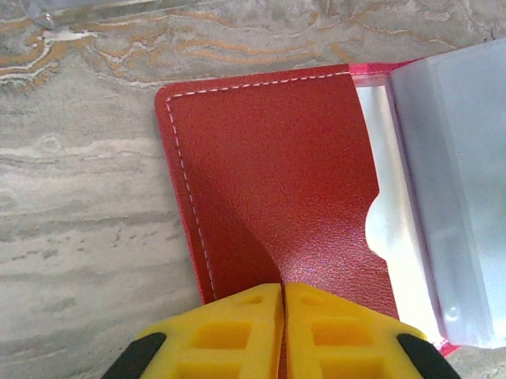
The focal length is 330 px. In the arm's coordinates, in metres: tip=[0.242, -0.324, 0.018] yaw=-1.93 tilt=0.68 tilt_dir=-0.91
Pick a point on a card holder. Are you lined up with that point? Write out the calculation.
Card holder: at (271, 175)
Spot straight below the gripper: (274, 297)
Offset right in the picture ≈ -0.003 m
Offset up in the picture ≈ 0.035 m
Picture right, in the arm's axes = (cos(yaw), sin(yaw)) = (cos(-1.93), sin(-1.93)) = (-0.352, -0.936)
Picture up, in the arm's axes = (-sin(yaw), cos(yaw)) = (0.936, -0.352)
Move = offset right * picture right + offset up * picture up = -0.003 * (-0.352, -0.936) + 0.035 * (0.936, -0.352) = (0.034, -0.010) m
New position = tip + move = (0.242, -0.324) + (0.034, -0.010) = (0.276, -0.334) m
Distance to move = sqrt(0.034^2 + (-0.010)^2) = 0.035 m
Lined up (within 0.02 m)? 0.035 >= 0.02, so no
